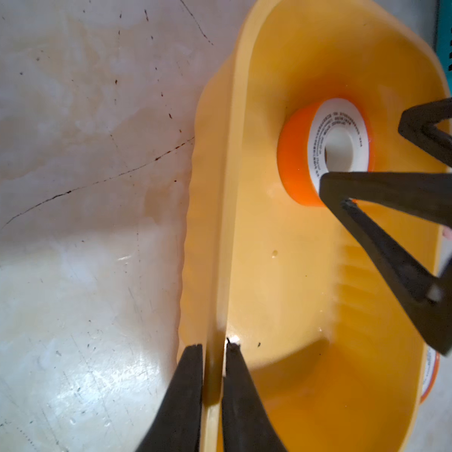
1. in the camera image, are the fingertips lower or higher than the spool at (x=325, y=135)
lower
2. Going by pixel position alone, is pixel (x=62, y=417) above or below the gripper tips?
below
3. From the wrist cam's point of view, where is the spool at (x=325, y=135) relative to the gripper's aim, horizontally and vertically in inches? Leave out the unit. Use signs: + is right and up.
(+3.0, +2.3)
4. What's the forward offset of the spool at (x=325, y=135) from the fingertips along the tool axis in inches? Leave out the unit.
4.2
